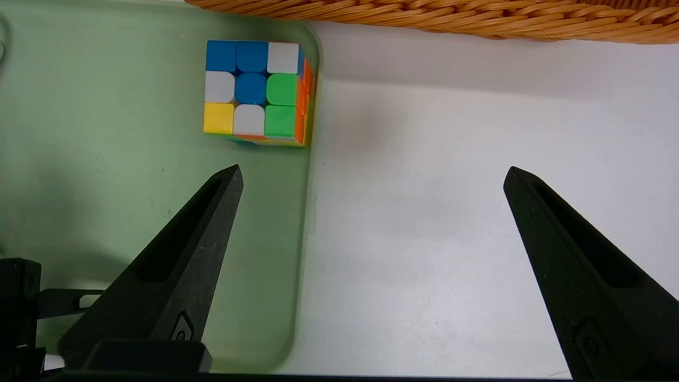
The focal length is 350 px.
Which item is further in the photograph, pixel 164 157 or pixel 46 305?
pixel 164 157

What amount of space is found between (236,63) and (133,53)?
4.78 inches

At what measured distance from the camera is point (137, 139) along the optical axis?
26.5 cm

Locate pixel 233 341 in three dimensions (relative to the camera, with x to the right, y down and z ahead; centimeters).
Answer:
(-8.4, 11.2, 26.3)

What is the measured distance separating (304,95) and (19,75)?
22.9 cm

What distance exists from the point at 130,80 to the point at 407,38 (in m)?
0.217

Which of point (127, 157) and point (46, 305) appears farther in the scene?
point (127, 157)

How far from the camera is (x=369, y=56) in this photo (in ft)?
0.873

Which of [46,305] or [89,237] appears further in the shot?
[89,237]

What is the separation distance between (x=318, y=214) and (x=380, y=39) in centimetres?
14.3

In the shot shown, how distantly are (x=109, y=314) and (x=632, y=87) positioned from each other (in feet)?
1.156

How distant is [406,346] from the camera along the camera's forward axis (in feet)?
0.861

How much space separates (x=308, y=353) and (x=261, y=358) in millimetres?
36

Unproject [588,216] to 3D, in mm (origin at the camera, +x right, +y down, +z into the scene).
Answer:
(189, 16, 264)

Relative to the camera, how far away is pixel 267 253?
0.264m

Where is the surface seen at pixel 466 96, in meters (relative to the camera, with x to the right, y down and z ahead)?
(0.095, -0.076, 0.265)

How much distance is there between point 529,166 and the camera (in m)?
0.264

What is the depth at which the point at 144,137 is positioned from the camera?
0.870 feet

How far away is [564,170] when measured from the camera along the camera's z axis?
26.4 cm

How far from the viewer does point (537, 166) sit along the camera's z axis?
264 millimetres

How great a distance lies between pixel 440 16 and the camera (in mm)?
173
